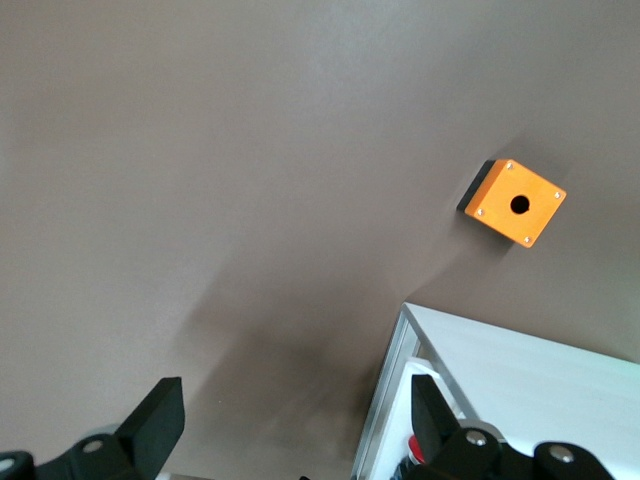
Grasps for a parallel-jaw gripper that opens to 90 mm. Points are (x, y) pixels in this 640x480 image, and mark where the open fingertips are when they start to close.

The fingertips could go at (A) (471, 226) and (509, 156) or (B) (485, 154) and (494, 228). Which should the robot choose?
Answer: A

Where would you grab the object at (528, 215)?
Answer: [[493, 239], [538, 173]]

